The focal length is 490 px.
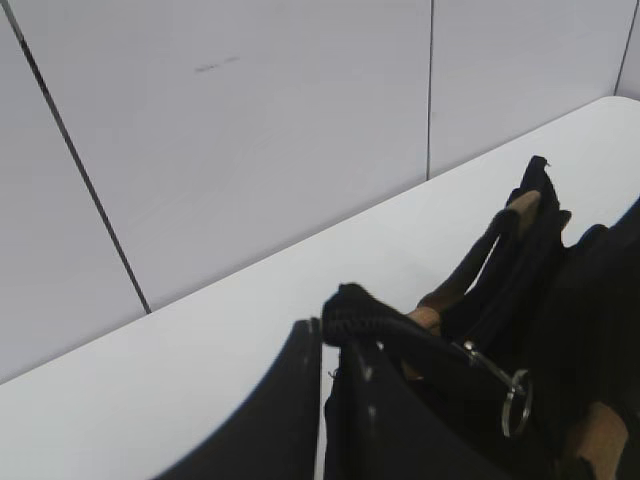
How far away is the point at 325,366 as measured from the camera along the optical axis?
9.3cm

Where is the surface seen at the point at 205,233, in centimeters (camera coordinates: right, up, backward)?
(-12.3, -0.8, -51.6)

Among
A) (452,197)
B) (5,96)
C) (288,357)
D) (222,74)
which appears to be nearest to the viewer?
(288,357)

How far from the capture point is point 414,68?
22.14 inches

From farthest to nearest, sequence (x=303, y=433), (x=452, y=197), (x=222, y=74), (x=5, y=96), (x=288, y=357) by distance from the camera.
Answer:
(x=452, y=197) → (x=222, y=74) → (x=5, y=96) → (x=288, y=357) → (x=303, y=433)

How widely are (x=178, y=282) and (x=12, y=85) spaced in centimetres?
24.4

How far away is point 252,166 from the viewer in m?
0.507

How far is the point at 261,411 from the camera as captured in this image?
7.9 cm

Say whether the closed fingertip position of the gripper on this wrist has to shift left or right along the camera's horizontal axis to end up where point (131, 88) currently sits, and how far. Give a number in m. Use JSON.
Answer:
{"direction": "left", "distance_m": 0.159}

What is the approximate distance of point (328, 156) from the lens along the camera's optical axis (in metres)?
0.556

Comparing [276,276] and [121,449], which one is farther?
[276,276]

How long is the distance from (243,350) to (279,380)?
1.277 feet

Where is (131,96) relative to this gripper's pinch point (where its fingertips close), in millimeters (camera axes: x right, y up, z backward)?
(-160, 139, -289)

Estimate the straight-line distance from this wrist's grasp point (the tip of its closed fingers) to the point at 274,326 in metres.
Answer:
0.368

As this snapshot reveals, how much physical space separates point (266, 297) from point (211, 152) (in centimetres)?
15.8

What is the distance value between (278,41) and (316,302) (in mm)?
253

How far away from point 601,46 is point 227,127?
0.605 m

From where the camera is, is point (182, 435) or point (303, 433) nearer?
point (303, 433)

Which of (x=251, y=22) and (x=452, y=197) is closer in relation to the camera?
(x=251, y=22)

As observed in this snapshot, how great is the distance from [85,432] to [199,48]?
34.1 cm

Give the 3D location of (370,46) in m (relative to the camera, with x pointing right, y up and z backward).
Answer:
(0.050, 0.187, -0.515)

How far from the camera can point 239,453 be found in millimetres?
67

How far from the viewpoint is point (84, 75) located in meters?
0.383

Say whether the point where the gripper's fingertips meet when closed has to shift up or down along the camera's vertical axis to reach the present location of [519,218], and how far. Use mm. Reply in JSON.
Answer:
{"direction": "up", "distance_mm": 37}

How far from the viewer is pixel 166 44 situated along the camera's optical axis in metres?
0.404

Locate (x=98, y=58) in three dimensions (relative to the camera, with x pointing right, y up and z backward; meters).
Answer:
(-0.173, 0.129, -0.382)

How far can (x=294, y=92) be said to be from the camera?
49.1cm
